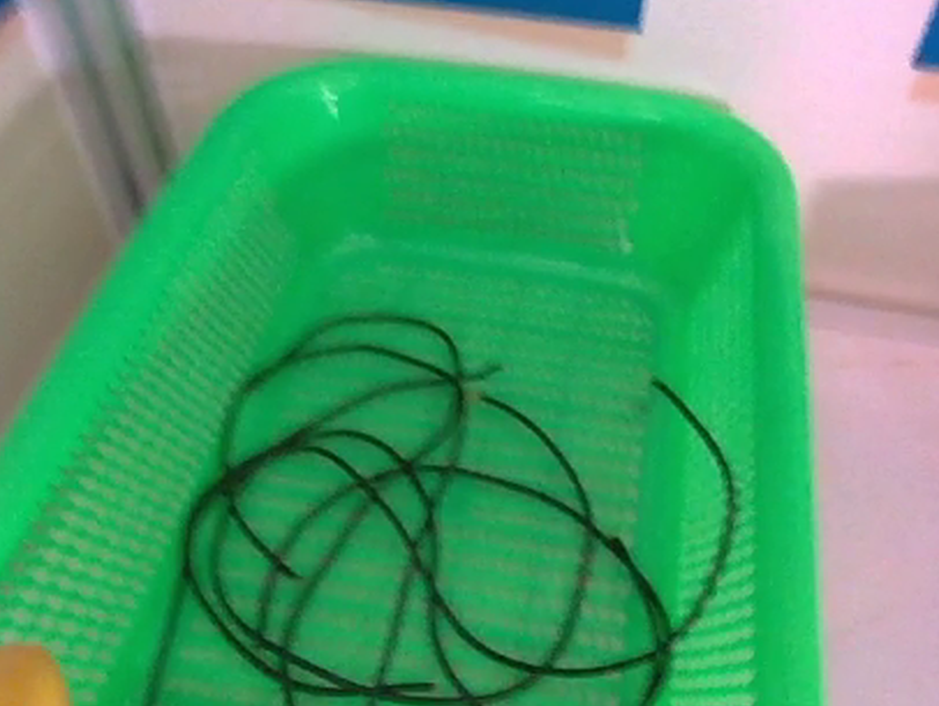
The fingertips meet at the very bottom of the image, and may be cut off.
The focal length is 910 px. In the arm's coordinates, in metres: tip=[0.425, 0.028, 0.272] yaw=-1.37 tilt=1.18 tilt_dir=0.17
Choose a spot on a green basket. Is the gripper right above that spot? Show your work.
Green basket: pixel (771, 262)
Spot straight below the gripper: below the image
Error right in the image ≈ 0.114 m
Error up in the image ≈ 0.238 m
Image right, in the arm's axes = (cos(yaw), sin(yaw)) = (cos(-1.37), sin(-1.37)) = (0.199, -0.980)
Image up, in the arm's axes = (-sin(yaw), cos(yaw)) = (0.980, 0.199)
Move = error right × image right + error up × image up = 0.114 × (0.199, -0.980) + 0.238 × (0.980, 0.199) = (0.256, -0.064) m
Goal = tip + move = (0.425, 0.028) + (0.256, -0.064) = (0.681, -0.036) m
Length of the move = √(0.256² + (-0.064)²) = 0.264 m
Lined up (within 0.02 m)? 0.264 ≥ 0.02, so no
